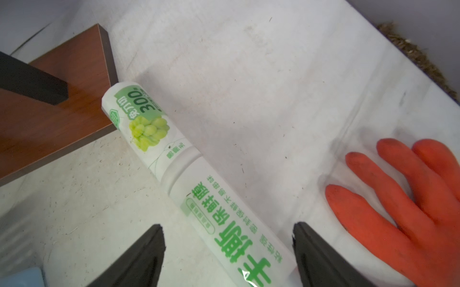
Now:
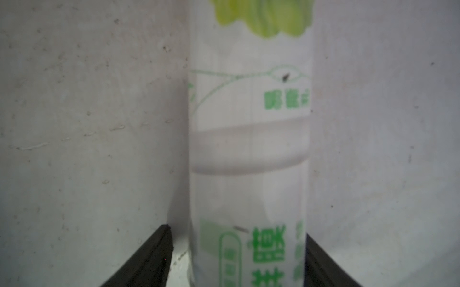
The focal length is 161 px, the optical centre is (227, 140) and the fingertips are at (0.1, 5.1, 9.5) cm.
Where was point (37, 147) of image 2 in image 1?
[74, 230]
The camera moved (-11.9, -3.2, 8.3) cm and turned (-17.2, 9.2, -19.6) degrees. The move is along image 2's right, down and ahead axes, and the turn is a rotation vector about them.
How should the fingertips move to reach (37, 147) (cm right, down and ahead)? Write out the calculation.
Match in image 1: (74, 230)
Lens distortion: small, but non-square pixels can throw off triangulation
Depth ≈ 9.3 cm
Right of the camera = (x - centre x) × depth / focal length = (37 - 227) × 9.3 / 161 = -11.0 cm
Down from the camera = (y - centre y) × depth / focal length = (147 - 140) × 9.3 / 161 = 0.4 cm
Offset = (right, down, depth) - fingertips = (-11.0, 0.4, 9.3) - (0.1, 5.1, 9.5) = (-11.1, -4.7, -0.2) cm
Would the fingertips close on that exact spot? no
